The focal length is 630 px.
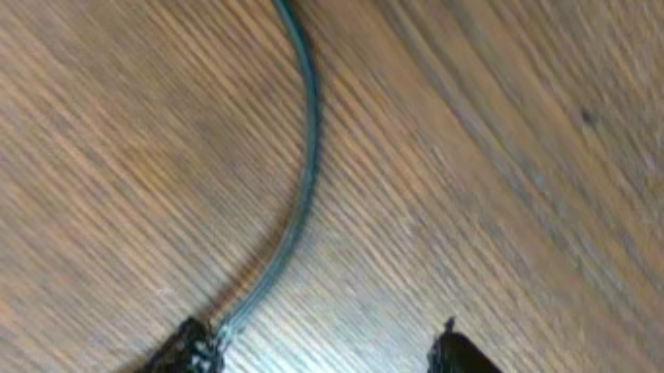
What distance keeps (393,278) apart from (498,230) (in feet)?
0.089

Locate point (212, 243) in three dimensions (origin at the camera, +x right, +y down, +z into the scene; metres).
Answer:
(-0.027, 0.013, 0.143)

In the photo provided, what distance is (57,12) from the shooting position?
0.401 feet

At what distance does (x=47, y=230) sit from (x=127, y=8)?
5.1 cm

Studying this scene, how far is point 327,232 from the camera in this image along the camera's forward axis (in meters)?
0.145

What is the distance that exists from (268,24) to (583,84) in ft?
0.233

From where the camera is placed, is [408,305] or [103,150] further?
[408,305]

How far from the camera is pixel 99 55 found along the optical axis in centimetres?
12.6

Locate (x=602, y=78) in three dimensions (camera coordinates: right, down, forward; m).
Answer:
(0.061, -0.024, 0.139)

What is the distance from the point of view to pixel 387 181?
0.466 ft

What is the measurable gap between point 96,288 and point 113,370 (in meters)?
0.022

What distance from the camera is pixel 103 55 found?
126 millimetres

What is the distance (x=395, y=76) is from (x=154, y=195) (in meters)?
0.058

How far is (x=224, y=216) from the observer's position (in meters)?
0.141

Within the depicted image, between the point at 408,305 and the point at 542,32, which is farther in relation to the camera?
the point at 408,305

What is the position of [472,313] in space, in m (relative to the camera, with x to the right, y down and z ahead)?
(0.034, 0.031, 0.157)

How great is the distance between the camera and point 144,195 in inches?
5.40

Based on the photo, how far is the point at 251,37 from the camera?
5.04 inches

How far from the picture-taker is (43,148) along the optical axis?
0.131 metres
